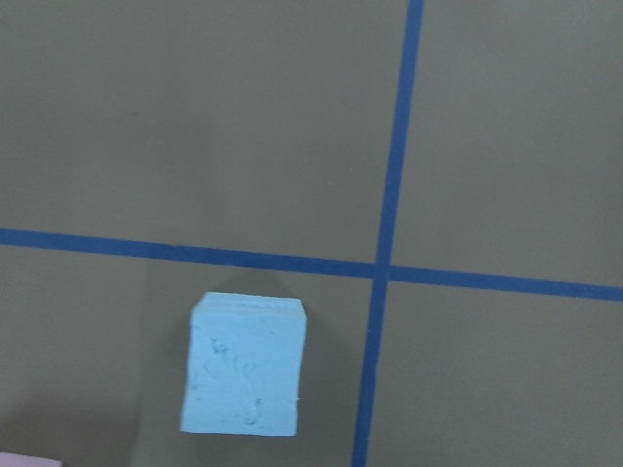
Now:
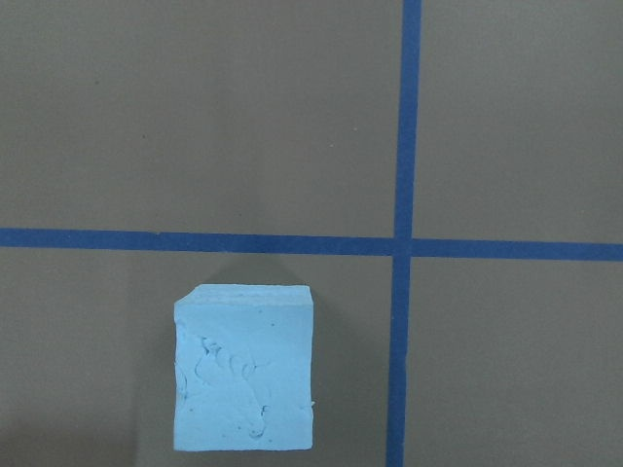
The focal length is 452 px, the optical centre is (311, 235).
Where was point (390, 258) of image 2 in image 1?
[371, 280]
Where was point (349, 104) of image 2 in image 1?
[346, 148]
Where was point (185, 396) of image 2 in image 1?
[194, 387]
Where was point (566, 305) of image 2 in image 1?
[514, 330]
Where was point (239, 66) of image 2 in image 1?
[255, 109]
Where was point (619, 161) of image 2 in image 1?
[567, 214]
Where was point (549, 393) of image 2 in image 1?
[495, 403]
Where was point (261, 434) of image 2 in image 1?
[254, 422]
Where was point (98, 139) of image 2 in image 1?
[129, 161]
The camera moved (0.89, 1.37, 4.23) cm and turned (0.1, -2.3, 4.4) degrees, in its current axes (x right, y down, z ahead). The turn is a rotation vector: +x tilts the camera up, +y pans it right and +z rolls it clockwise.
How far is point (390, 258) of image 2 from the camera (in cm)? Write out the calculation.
In image 1: (371, 280)
Lens distortion: small
Without the rotation = (371, 280) rotated by (-0.1, 2.3, -4.4) degrees = (393, 276)
Parallax in y = 276 - 258 = 18 px
Pixels from centre = 276 - 235 = 41 px
Depth = (focal length * move down - pixels from centre * move ahead) / parallax = (452 * 1.37 - 41 * 4.23) / 18 = (619.24 - 173.43) / 18 = 445.81 / 18 = 24.8 cm
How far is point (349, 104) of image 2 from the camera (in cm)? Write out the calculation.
In image 1: (346, 148)
Lens distortion: small
Without the rotation = (346, 148) rotated by (-0.1, 2.3, -4.4) degrees = (358, 145)
Parallax in y = 145 - 104 = 41 px
Pixels from centre = 145 - 235 = -90 px
Depth = (focal length * move down - pixels from centre * move ahead) / parallax = (452 * 1.37 - (-90) * 4.23) / 41 = (619.24 - (-380.7)) / 41 = 999.94 / 41 = 24.4 cm
